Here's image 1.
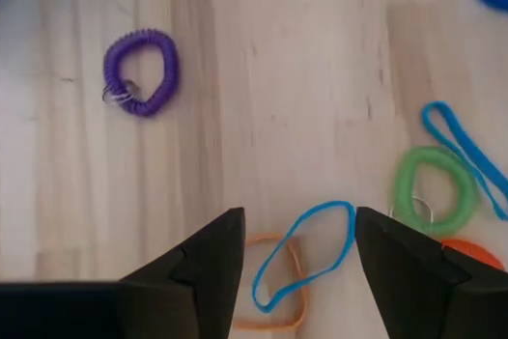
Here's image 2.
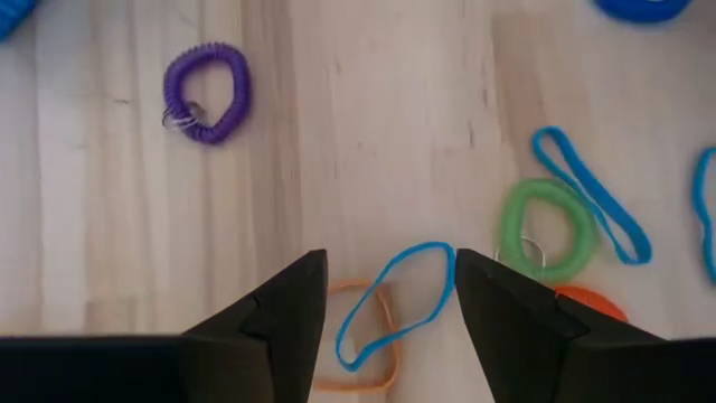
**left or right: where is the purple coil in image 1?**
left

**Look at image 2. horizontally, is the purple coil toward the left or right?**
left

